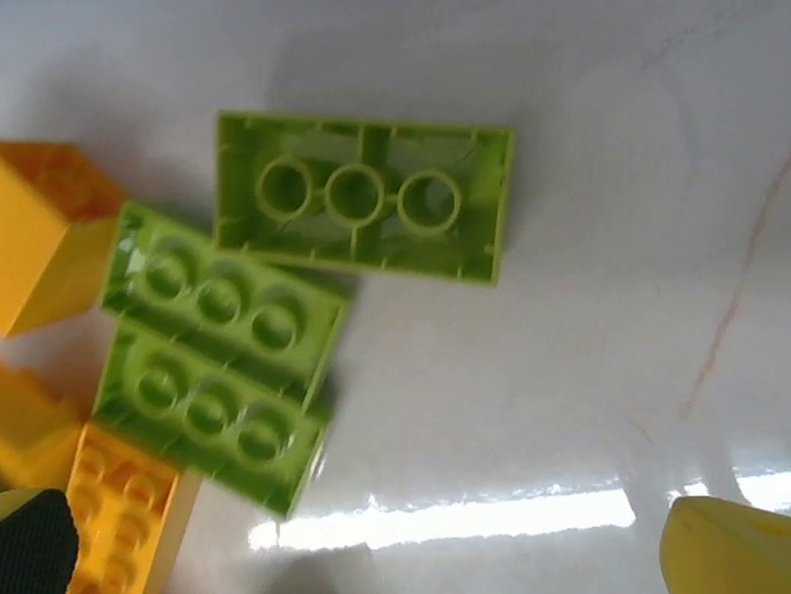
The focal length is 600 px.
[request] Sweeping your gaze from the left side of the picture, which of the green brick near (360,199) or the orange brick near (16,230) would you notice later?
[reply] the green brick
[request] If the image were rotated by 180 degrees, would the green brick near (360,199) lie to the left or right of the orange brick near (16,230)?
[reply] left
